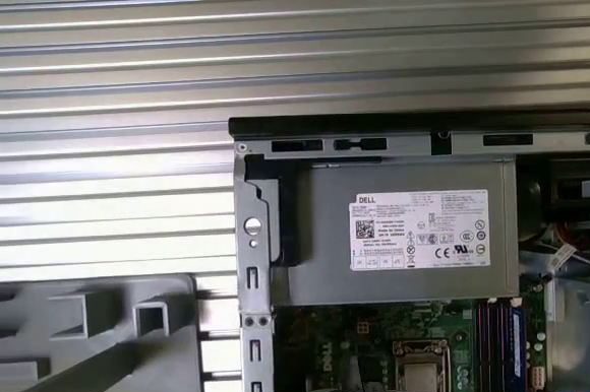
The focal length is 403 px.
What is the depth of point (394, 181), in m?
0.223
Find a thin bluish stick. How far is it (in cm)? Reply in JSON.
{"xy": [517, 349], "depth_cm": 34.7}
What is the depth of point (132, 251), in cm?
37.9
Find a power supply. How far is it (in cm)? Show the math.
Location: (406, 233)
Edge pixels: (298, 233), (516, 225)
Apparent size = sqrt((516 - 298)^2 + (233 - 225)^2) = 218 px
Actual size ≈ 12.2 cm
Distance = focal length * actual size / apparent size = 403 * 12.2 / 218 = 22.6 cm
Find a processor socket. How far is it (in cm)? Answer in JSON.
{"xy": [419, 366], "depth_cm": 36.4}
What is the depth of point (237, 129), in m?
0.209
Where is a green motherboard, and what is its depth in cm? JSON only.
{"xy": [336, 345], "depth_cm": 36.7}
